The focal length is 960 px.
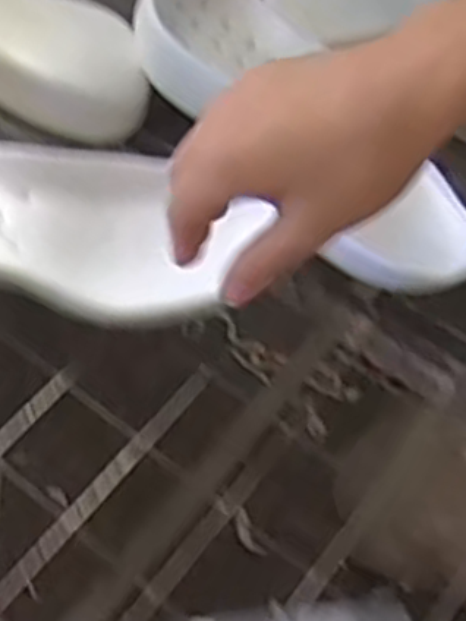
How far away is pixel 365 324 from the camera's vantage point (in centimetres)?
63.9

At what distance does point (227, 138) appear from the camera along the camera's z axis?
1.115 feet

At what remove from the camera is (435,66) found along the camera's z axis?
31.4cm

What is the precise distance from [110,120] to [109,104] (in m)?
0.015

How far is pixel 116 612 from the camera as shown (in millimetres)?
1242

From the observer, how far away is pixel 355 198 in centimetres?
33.7

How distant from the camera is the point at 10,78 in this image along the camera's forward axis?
0.701m

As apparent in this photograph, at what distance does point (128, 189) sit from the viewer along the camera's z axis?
2.116 feet

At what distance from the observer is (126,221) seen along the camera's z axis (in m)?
0.629

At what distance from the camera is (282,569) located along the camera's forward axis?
134.8 cm

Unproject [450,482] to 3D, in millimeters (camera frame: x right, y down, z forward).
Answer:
(268, 213, 1228)

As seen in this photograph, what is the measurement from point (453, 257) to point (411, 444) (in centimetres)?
64.0

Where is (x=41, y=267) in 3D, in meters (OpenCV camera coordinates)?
(-0.122, -0.028, 0.603)

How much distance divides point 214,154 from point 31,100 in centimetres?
40.1

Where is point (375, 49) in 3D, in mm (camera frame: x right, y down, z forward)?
(47, -86, 319)
